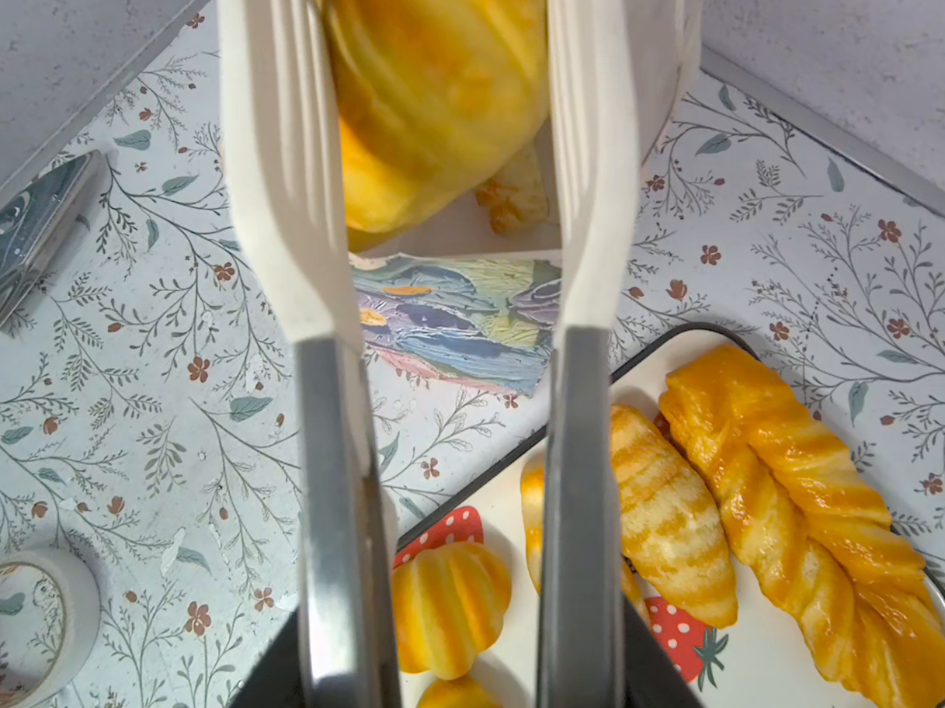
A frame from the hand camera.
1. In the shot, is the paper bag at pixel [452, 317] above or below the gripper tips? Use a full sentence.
In the shot, the paper bag at pixel [452, 317] is above the gripper tips.
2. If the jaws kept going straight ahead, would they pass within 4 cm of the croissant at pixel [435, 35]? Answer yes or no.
No
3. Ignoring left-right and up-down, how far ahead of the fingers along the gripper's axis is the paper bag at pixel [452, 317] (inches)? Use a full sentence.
The axial distance from the jaws to the paper bag at pixel [452, 317] is 5.2 in.
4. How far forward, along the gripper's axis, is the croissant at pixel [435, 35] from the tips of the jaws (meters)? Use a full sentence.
Projected onto the approach axis, the distance from the fingertips to the croissant at pixel [435, 35] comes to 0.046 m.
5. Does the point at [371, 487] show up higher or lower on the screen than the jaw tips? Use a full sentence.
The point at [371, 487] is higher in the image.
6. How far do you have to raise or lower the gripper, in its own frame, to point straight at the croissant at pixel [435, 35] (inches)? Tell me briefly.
It's 3.4 in up in the gripper's frame.
